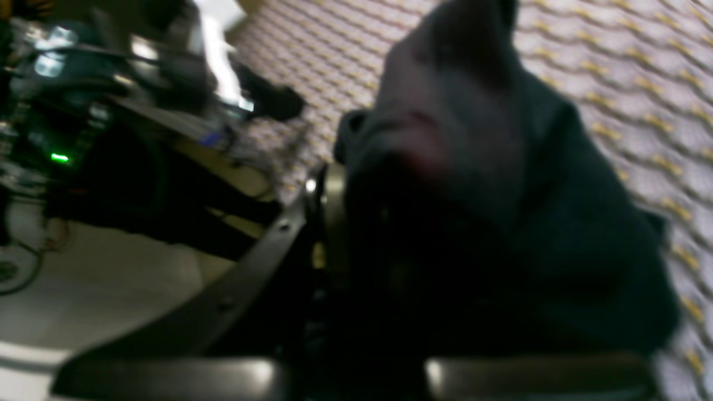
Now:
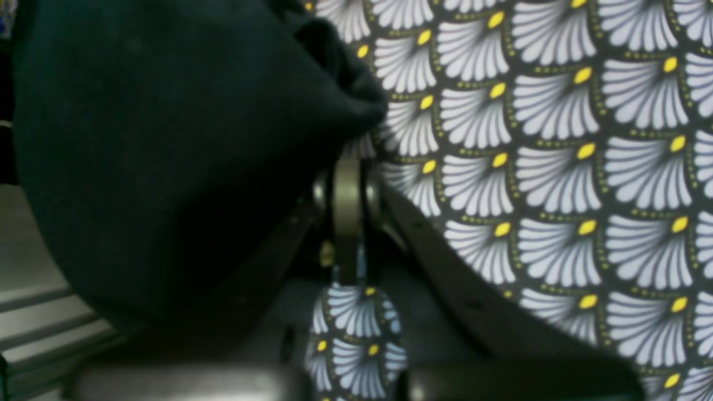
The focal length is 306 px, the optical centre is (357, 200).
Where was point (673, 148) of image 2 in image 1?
out of view
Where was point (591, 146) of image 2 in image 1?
out of view
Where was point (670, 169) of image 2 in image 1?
out of view
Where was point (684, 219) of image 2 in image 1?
out of view
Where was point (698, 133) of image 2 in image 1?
out of view
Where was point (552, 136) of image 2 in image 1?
out of view
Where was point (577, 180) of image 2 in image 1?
out of view
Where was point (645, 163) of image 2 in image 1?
out of view
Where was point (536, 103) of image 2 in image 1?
out of view
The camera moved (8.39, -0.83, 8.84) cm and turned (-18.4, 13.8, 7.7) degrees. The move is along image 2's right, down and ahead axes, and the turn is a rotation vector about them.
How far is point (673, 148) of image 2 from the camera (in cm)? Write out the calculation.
In image 1: out of view, so can't triangulate
Depth by eye ≈ 10.5 cm
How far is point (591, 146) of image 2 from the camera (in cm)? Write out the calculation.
In image 1: out of view, so can't triangulate
Depth by eye ≈ 11.3 cm
